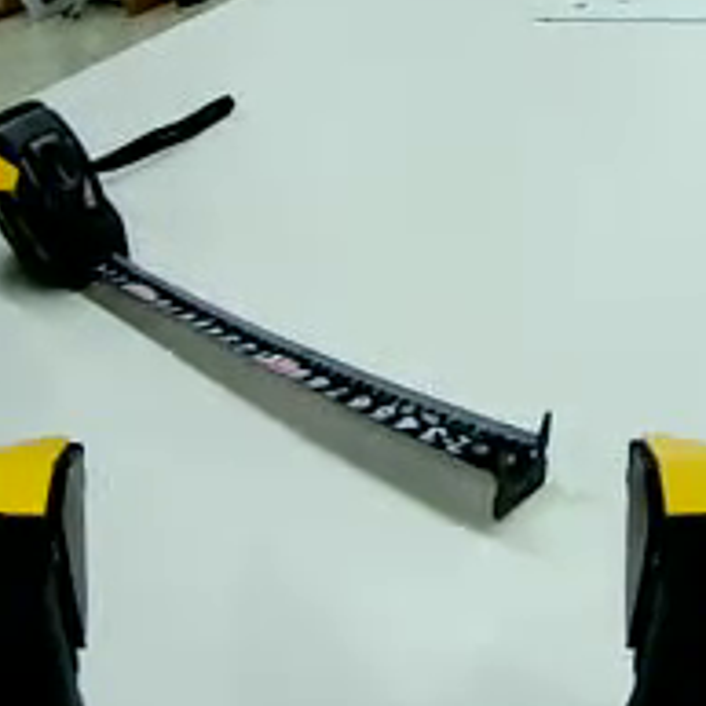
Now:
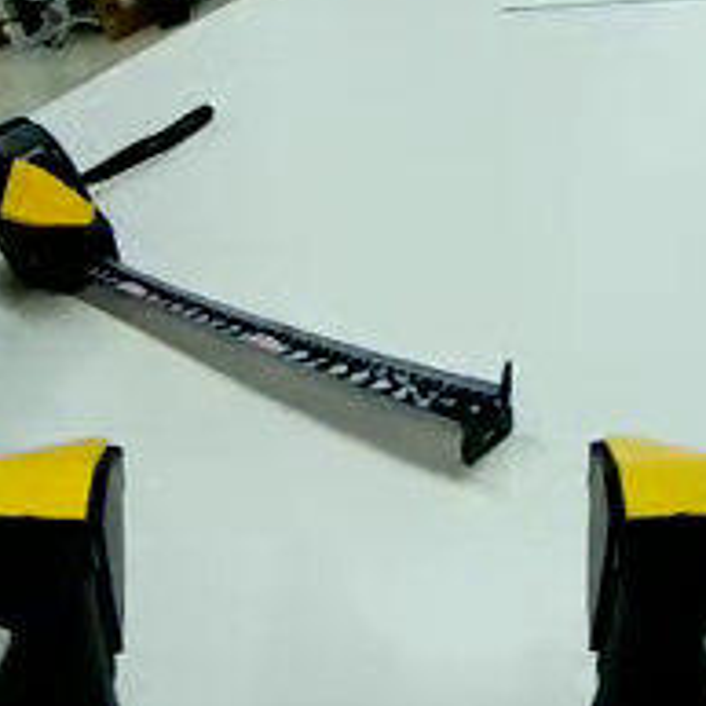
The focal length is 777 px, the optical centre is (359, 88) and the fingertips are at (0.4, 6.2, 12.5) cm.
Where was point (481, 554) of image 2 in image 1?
[513, 608]
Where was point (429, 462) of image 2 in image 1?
[458, 512]
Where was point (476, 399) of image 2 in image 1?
[510, 448]
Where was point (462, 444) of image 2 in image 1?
[494, 497]
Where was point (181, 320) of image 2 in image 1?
[192, 330]
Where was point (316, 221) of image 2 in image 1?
[338, 231]
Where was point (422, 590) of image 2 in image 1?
[446, 647]
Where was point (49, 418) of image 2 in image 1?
[43, 417]
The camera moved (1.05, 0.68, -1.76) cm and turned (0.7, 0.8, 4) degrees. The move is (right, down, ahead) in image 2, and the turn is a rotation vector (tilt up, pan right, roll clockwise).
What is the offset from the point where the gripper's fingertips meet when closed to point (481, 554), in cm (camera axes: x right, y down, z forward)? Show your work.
Same point in image 1: (513, 608)
Lens distortion: too large to triangulate
Depth by eye ≈ 17.3 cm
Right of the camera ≈ 3.1 cm
Down from the camera ≈ 12.0 cm
Offset = (right, down, depth) - fingertips = (3.1, 12.0, 17.3) - (0.4, 6.2, 12.5) = (2.7, 5.8, 4.8) cm
Between the fingers? no
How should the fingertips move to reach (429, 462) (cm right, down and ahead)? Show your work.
Same point in image 1: (458, 512)
Lens distortion: too large to triangulate
Depth by eye ≈ 21.0 cm
Right of the camera ≈ 2.1 cm
Down from the camera ≈ 11.1 cm
Offset = (right, down, depth) - fingertips = (2.1, 11.1, 21.0) - (0.4, 6.2, 12.5) = (1.7, 4.9, 8.5) cm
Between the fingers? no
